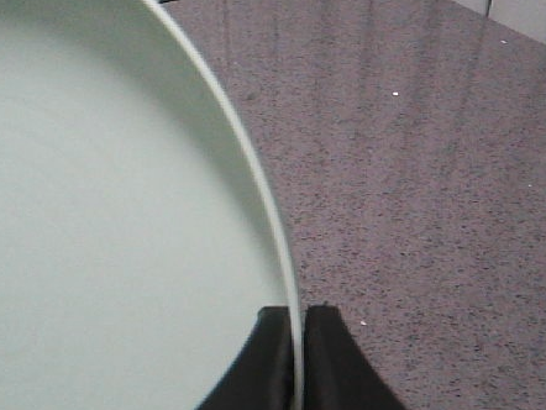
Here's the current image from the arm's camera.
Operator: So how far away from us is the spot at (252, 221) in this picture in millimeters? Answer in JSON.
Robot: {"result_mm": 133}
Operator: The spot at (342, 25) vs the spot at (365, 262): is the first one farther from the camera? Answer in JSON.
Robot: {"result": true}
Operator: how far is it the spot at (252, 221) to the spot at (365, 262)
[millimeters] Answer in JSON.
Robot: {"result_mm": 327}
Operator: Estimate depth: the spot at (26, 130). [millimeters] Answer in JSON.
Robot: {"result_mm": 151}
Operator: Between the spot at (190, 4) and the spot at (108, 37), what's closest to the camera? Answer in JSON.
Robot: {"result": "spot at (108, 37)"}
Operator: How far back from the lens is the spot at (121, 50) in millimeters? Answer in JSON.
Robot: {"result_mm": 138}
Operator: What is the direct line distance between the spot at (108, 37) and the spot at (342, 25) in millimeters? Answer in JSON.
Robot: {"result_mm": 716}
